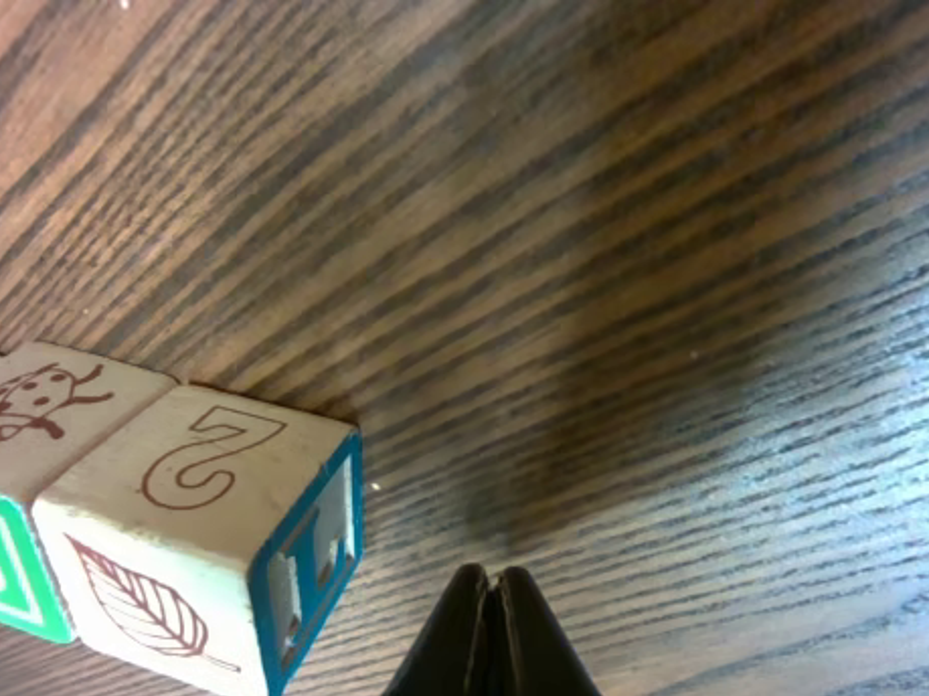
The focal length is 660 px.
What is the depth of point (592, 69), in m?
0.07
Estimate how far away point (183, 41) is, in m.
0.08
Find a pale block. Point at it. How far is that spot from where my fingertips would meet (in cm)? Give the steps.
Where the fingertips would meet: pixel (488, 602), depth ≈ 9.5 cm
Pale block: pixel (201, 518), depth ≈ 7.9 cm
Ahead = object depth − fingertip depth = 7.9 − 9.5 = -1.6 cm
Right of the fingertips ≈ -3.5 cm
Down from the fingertips ≈ -1.6 cm
Total distance = √(ahead² + right² + down²) = √((-1.6)² + (-3.5)² + (-1.6)²) = 4.2 cm
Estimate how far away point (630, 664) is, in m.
0.11
